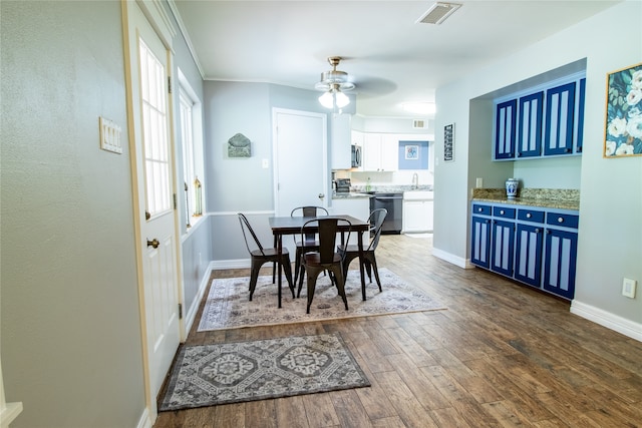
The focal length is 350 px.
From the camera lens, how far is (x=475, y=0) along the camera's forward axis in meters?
2.53

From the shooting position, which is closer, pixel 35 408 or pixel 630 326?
pixel 35 408

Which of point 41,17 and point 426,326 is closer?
point 41,17

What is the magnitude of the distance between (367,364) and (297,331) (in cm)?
69

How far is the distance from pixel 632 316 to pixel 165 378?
3302 millimetres

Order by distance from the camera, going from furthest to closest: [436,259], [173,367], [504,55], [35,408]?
[436,259] → [504,55] → [173,367] → [35,408]

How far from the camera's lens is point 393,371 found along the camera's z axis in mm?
2178

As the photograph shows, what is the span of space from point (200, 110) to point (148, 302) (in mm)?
2952

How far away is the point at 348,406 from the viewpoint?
1.84 m

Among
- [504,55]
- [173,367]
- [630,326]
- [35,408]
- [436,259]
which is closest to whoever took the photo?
[35,408]

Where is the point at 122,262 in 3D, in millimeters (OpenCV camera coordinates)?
(-818, 199, 1456)

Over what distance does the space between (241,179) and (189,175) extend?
82cm

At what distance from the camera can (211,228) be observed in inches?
180

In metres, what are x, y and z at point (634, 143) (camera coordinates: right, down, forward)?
(2.28, -0.51, 2.57)

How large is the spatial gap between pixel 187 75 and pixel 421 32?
2.14 m

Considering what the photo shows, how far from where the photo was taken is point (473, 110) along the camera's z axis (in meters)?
4.40

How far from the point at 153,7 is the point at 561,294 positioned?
392 cm

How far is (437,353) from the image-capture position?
7.88ft

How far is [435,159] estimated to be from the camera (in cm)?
516

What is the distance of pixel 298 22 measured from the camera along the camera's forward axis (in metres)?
2.88

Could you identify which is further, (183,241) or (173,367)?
(183,241)

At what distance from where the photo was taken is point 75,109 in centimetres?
106

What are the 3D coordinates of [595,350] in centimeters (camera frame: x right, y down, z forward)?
(188, 93, 241)
